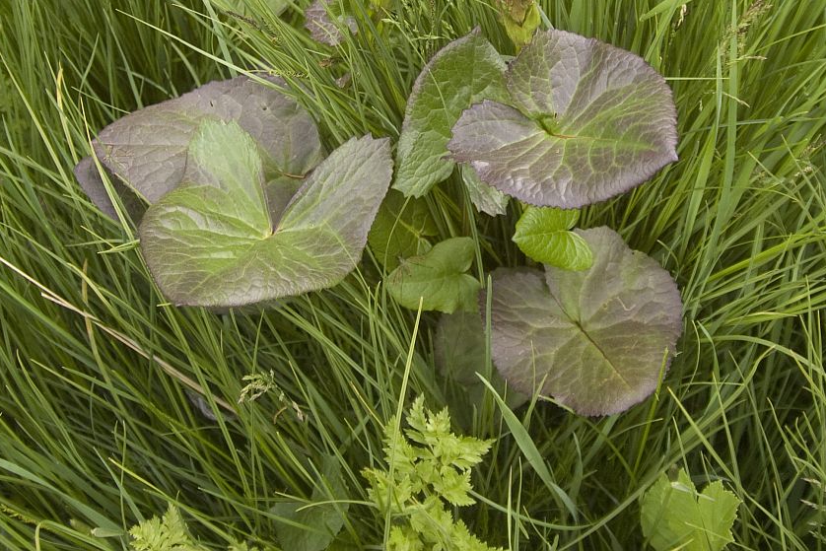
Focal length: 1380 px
I need the actual distance from the ligularia plant @ [466, 119] to the flower bud @ [515, 0], not the on-screen one. In millimetres, please. No need to be exact. -> 80 mm
Give me the range from the camera to the ligularia plant @ [466, 119]. In millimetres, please. No need to be exact. -> 833 mm
Where along the depth axis is the flower bud @ [515, 0], counting from the camera in millimetres? No need to be exact. -> 847 mm
